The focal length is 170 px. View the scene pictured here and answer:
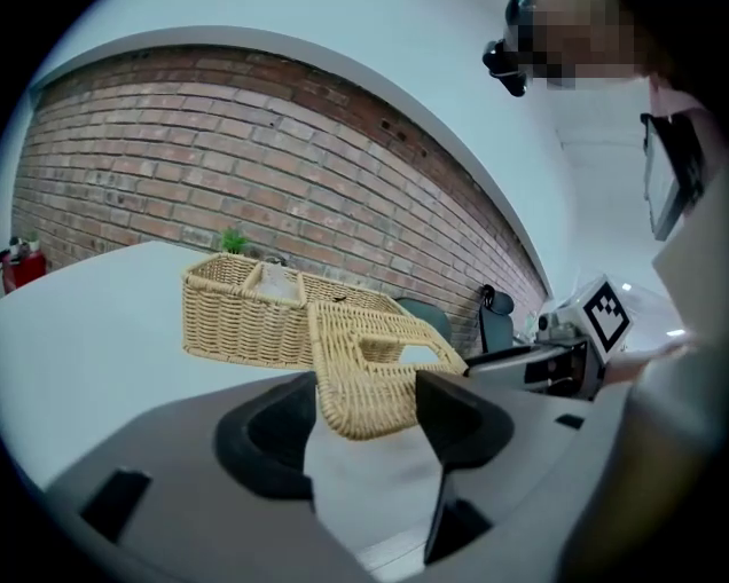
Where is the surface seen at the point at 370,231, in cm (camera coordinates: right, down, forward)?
(2.3, -21.5, 60.2)

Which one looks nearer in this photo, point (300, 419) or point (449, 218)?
point (300, 419)

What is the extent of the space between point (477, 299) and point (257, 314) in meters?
1.220

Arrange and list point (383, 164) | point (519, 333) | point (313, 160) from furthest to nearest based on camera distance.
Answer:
point (519, 333) → point (383, 164) → point (313, 160)

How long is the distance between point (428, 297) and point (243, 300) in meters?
0.808

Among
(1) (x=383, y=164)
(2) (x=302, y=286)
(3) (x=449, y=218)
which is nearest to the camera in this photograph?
(2) (x=302, y=286)

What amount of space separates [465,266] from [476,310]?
0.400 meters

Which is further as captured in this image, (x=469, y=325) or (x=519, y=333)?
(x=519, y=333)

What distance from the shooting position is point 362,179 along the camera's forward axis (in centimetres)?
52.4

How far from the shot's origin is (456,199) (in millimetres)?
698

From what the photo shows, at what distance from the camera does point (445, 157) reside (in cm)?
59.9

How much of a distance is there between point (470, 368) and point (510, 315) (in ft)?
6.089

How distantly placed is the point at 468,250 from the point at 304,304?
939 millimetres

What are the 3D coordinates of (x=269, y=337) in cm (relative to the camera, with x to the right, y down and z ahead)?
(-9.8, 4.8, 16.5)

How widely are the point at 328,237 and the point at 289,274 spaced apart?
13.19 inches

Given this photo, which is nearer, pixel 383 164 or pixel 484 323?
pixel 383 164

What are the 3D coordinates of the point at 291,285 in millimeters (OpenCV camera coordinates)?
(-97, -8, 220)

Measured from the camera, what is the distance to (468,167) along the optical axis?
589 mm

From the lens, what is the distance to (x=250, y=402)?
51mm

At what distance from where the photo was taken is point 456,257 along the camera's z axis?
0.817m

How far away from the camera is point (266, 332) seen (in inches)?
6.38

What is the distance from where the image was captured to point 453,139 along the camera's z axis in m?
0.465

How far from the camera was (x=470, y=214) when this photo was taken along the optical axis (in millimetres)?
762
